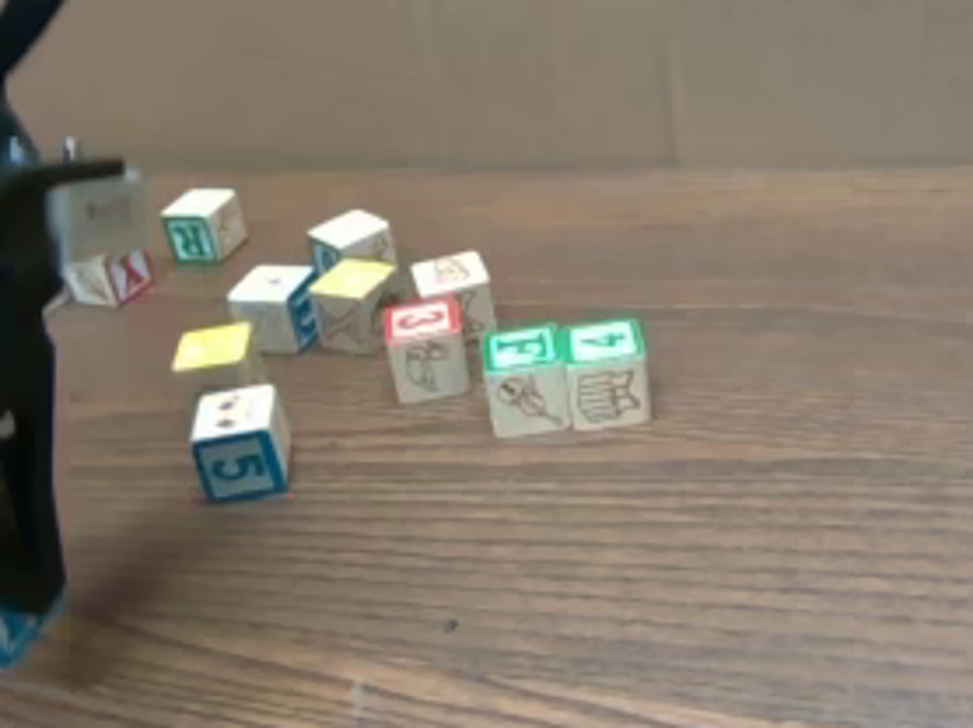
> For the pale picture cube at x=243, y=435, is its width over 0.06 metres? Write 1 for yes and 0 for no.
0
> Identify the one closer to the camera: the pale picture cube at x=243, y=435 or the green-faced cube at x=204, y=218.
the pale picture cube
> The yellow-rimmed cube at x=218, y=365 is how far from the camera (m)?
approximately 0.458 metres
